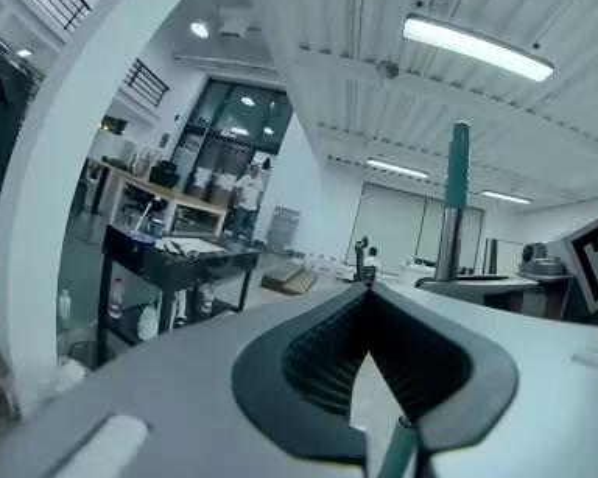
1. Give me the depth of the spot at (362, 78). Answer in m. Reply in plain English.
Seen from the camera, the spot at (362, 78) lies at a depth of 1.869 metres.
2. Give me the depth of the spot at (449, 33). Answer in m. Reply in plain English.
Seen from the camera, the spot at (449, 33) lies at a depth of 0.866 metres.
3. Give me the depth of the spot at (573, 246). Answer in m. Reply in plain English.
Seen from the camera, the spot at (573, 246) lies at a depth of 0.110 metres.
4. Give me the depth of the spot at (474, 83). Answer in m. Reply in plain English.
Seen from the camera, the spot at (474, 83) lies at a depth of 1.472 metres.
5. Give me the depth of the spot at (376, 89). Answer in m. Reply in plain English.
Seen from the camera, the spot at (376, 89) lies at a depth of 2.207 metres.
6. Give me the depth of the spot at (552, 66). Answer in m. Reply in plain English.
Seen from the camera, the spot at (552, 66) lies at a depth of 0.672 metres.
